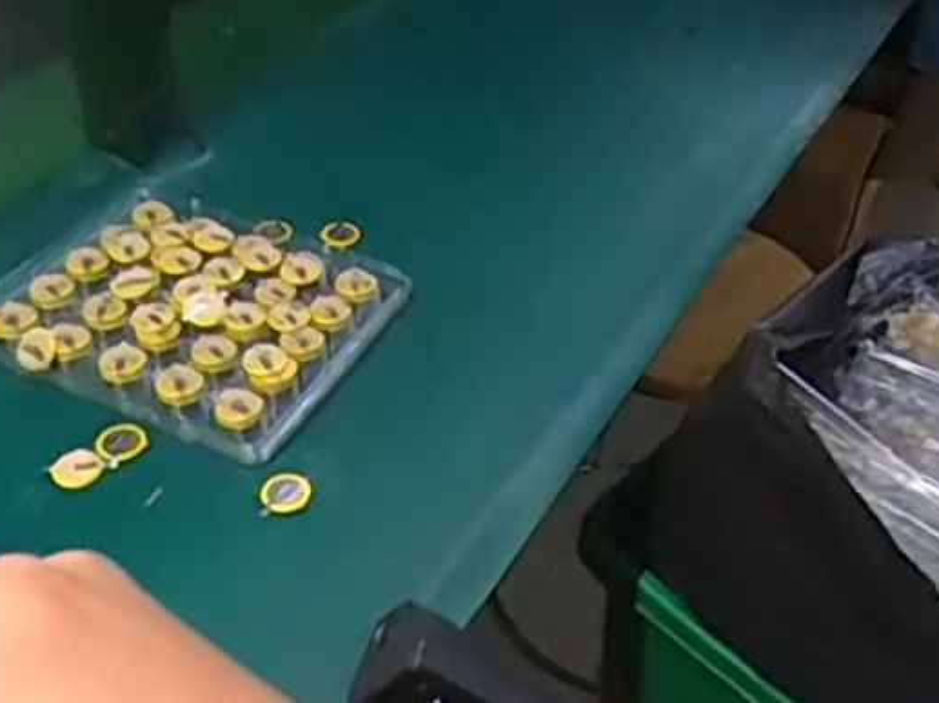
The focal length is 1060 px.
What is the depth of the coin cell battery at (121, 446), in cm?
46.0
